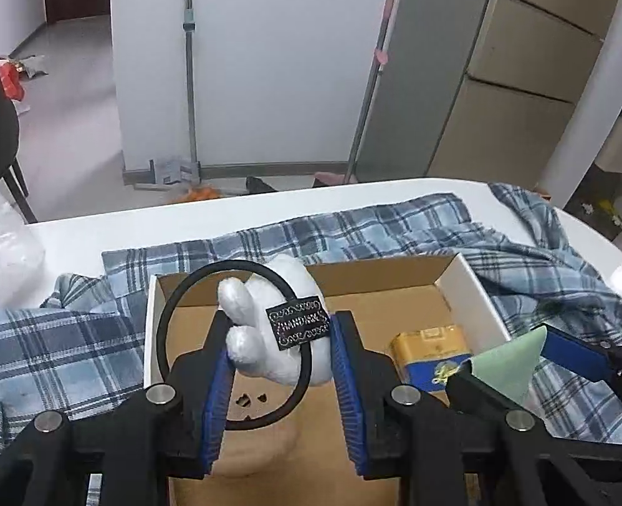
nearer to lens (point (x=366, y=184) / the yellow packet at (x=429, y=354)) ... yellow packet at (x=429, y=354)
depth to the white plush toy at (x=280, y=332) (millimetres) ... 115
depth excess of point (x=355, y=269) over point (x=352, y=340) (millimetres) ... 179
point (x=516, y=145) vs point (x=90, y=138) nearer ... point (x=516, y=145)
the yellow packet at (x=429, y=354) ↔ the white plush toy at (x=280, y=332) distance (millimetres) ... 182
